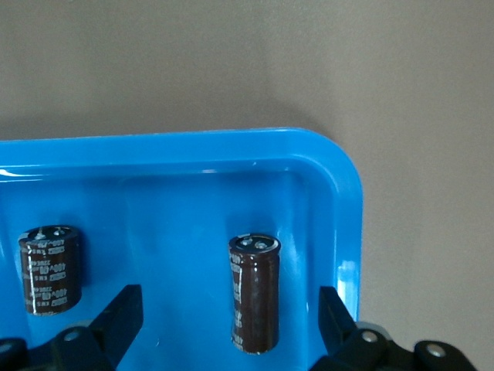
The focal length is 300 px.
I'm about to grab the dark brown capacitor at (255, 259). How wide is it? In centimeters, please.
about 2.4 centimeters

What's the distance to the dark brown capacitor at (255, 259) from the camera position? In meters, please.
about 0.154 meters

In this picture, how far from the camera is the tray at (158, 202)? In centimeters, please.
about 18.1 centimeters

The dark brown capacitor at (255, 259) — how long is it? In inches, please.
about 2.6 inches

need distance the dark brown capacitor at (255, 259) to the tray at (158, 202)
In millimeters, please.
about 70 millimeters

